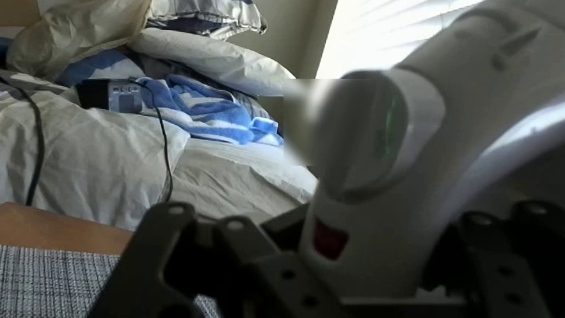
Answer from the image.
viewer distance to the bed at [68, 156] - 26 in
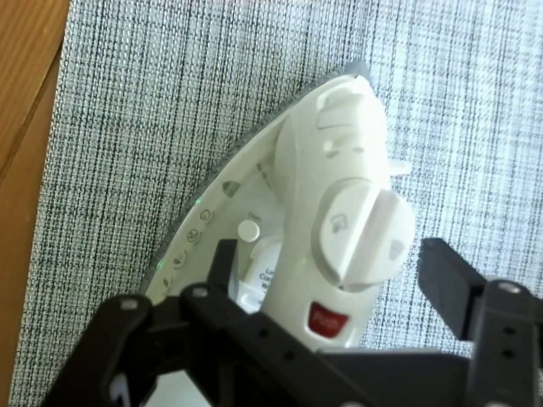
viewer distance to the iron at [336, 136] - 6 in
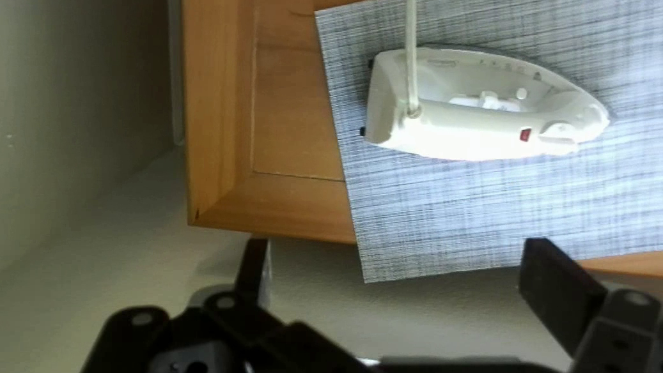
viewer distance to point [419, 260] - 23 in
